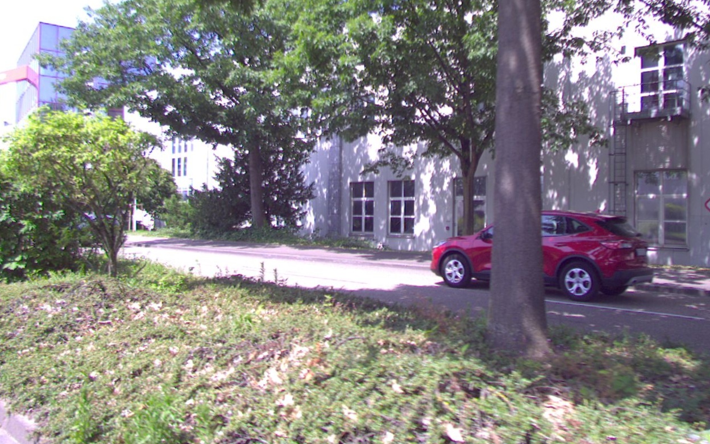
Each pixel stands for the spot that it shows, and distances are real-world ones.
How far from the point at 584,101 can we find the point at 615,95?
1.41 m

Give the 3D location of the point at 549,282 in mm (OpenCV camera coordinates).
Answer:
(3646, 1094, 10460)

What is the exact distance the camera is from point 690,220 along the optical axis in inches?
822

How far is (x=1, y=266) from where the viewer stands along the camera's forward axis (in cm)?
955

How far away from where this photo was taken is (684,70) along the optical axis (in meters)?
22.8

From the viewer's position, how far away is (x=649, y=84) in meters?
20.6

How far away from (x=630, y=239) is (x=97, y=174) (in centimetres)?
845

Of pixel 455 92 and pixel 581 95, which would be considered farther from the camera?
pixel 581 95

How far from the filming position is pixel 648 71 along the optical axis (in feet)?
72.3

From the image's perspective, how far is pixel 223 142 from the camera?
2712 cm

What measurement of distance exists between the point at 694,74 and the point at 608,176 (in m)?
4.95

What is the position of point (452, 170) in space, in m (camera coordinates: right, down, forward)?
(4.97, -2.56, 28.65)

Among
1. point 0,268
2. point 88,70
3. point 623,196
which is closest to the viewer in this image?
point 0,268

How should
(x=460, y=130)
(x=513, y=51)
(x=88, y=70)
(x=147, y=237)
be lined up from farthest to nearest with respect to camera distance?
(x=147, y=237), (x=88, y=70), (x=460, y=130), (x=513, y=51)

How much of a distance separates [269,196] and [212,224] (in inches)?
136

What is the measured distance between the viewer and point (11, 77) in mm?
59786

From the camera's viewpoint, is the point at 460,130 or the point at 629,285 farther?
the point at 460,130

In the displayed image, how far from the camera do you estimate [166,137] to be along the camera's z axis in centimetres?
795

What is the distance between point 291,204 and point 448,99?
1452 cm

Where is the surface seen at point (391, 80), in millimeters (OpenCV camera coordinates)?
(1178, -4378, 17842)

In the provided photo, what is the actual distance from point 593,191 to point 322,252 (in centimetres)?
1172

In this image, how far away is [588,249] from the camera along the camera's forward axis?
9861mm

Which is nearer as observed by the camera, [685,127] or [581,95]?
[685,127]
